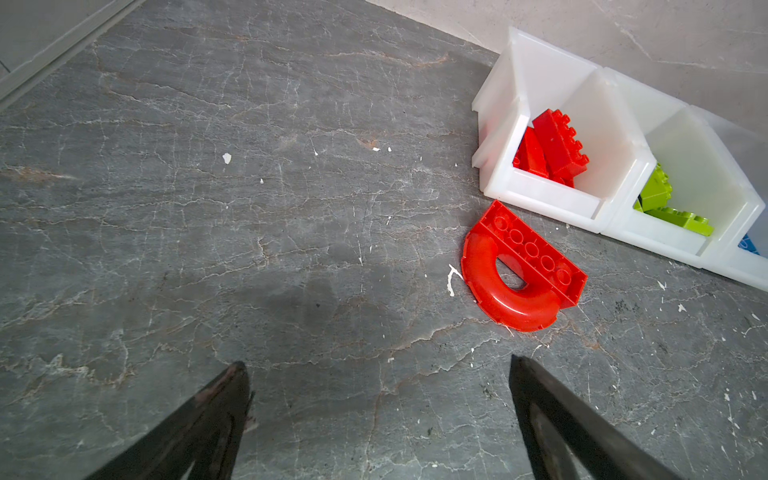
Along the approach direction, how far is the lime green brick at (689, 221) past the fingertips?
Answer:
Approx. 16.8 centimeters
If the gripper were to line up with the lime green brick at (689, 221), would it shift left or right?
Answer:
Right
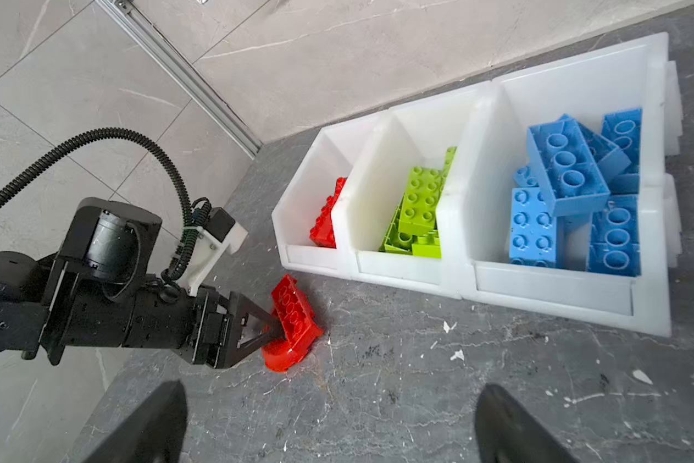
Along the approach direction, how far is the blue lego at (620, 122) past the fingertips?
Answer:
Approx. 21.9 centimeters
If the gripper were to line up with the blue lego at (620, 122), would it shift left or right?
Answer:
Right
